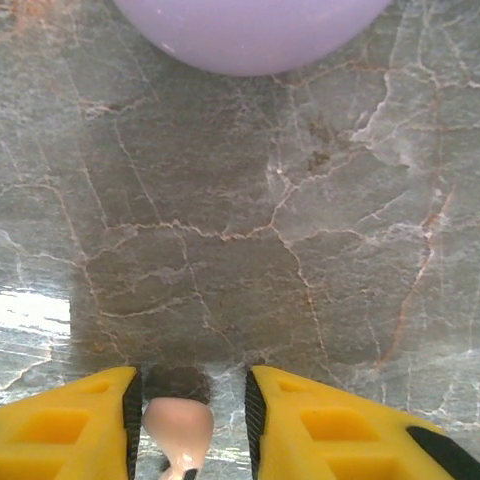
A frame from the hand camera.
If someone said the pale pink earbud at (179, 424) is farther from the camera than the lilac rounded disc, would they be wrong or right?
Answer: right
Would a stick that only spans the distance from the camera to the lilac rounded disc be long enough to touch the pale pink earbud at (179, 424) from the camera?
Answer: no
